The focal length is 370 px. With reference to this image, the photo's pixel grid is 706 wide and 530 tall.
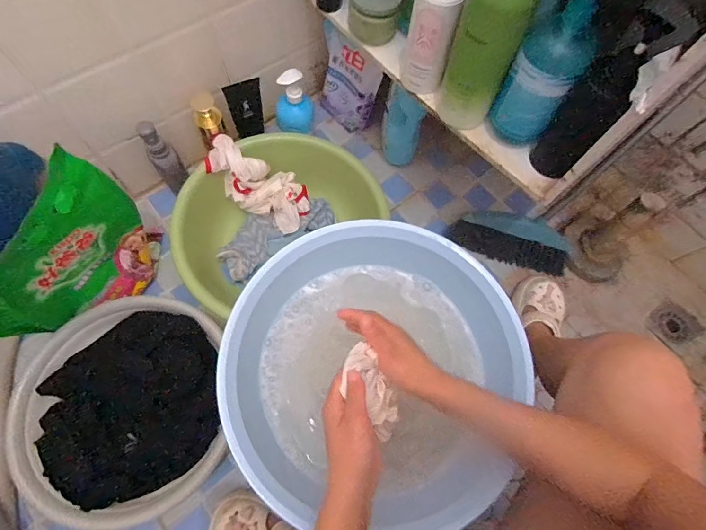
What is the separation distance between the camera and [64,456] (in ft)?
1.975

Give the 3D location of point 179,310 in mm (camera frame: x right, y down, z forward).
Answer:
(-316, 83, 671)

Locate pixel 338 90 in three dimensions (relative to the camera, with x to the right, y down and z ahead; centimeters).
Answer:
(-3.7, -43.0, 90.7)

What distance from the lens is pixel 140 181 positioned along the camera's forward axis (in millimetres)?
830

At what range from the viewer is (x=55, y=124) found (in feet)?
2.127

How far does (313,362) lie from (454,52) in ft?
1.572

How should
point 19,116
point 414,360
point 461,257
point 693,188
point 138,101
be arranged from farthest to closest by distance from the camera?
point 693,188, point 138,101, point 19,116, point 461,257, point 414,360

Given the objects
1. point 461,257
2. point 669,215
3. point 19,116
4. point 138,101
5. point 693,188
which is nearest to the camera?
point 461,257

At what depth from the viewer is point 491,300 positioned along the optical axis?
1.701 ft

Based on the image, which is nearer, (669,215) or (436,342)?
(436,342)

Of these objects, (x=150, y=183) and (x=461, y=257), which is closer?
(x=461, y=257)

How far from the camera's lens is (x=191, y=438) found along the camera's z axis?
65.3 cm

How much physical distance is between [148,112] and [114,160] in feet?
0.437

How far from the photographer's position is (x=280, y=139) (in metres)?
0.815

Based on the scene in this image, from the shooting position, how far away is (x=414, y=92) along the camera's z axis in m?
0.613

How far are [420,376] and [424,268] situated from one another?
0.239 m

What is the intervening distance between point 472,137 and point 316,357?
1.357ft

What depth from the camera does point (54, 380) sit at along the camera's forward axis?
2.086 ft

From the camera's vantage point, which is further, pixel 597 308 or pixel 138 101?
pixel 597 308

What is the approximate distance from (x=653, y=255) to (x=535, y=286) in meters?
0.403

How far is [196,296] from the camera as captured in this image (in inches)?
26.65

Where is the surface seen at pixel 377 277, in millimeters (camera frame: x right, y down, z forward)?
(40, 20, 607)

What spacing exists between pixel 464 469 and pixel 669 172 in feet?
2.640
